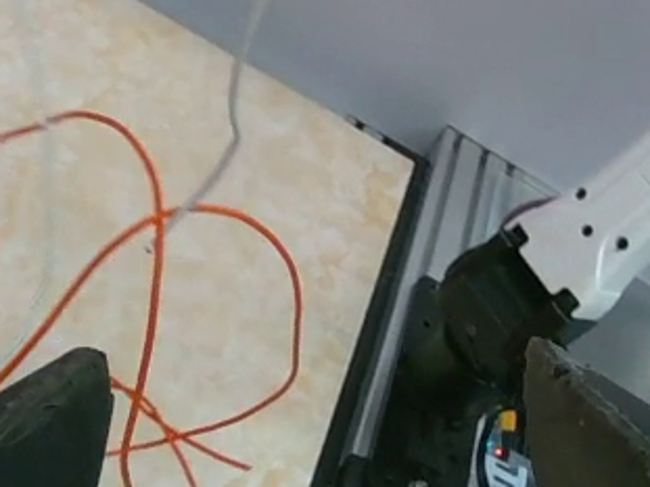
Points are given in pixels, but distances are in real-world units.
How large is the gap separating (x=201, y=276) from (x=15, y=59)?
0.731ft

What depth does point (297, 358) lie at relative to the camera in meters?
0.553

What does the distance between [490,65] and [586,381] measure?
674 mm

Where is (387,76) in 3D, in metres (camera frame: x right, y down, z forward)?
(0.060, -0.161, 0.792)

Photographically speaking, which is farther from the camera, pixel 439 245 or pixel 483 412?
pixel 439 245

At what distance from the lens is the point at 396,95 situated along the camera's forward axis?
0.803 meters

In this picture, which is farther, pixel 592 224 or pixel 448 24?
pixel 448 24

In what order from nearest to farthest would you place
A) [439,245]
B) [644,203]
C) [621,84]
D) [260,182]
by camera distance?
[644,203] < [260,182] < [439,245] < [621,84]

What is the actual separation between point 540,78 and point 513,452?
35.0cm

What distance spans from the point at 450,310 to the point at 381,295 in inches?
5.55

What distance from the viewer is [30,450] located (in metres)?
0.107

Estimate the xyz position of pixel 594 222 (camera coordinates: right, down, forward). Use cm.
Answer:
(14.6, -1.1, 44.5)

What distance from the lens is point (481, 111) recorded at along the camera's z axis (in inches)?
31.19

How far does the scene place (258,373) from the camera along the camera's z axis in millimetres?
530

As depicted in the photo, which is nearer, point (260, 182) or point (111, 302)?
point (111, 302)

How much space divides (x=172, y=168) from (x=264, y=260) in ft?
0.325

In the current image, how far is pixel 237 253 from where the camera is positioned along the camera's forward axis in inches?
23.07

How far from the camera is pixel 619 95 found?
2.444 ft

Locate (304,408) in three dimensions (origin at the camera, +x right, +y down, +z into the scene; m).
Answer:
(-0.014, 0.107, 0.529)

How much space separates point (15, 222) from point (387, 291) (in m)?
0.277

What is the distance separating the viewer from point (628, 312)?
74.6 cm

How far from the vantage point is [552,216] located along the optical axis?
459 millimetres

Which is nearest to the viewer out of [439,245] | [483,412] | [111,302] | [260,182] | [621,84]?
[111,302]
